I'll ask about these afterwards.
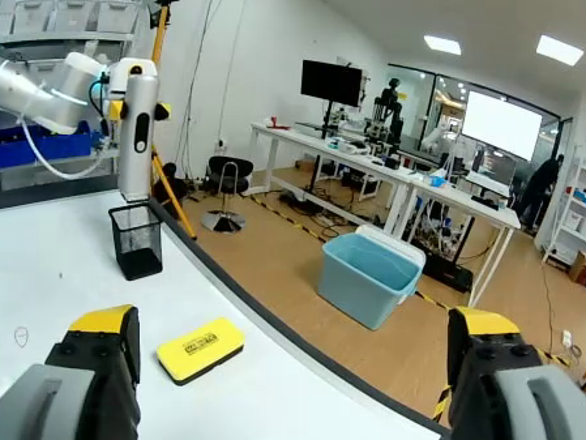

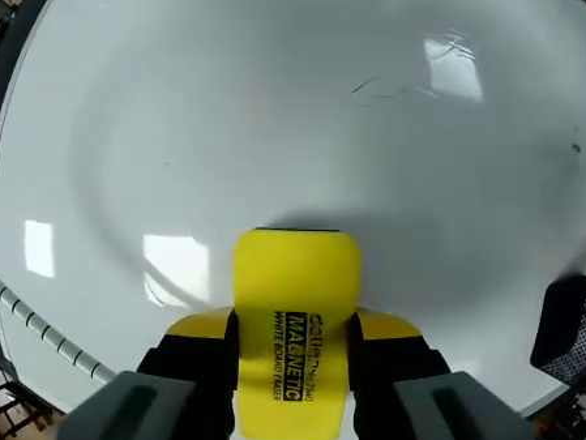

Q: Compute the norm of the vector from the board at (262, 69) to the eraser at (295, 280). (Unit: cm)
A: 11.8 cm
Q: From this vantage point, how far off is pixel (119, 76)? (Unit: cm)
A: 14.2 cm
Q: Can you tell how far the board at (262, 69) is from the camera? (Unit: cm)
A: 14.2 cm
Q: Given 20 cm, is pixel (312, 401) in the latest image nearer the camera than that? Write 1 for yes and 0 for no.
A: 1
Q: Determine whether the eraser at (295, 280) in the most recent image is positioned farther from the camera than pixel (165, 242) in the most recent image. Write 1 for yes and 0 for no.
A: 0
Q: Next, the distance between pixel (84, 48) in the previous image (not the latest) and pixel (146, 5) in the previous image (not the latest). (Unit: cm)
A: 52.7 cm
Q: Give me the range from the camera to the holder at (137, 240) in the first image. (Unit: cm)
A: 37.2 cm
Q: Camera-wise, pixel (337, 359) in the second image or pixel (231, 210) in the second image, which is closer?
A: Pixel (337, 359) in the second image
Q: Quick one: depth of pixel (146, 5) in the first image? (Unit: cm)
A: 124.3 cm
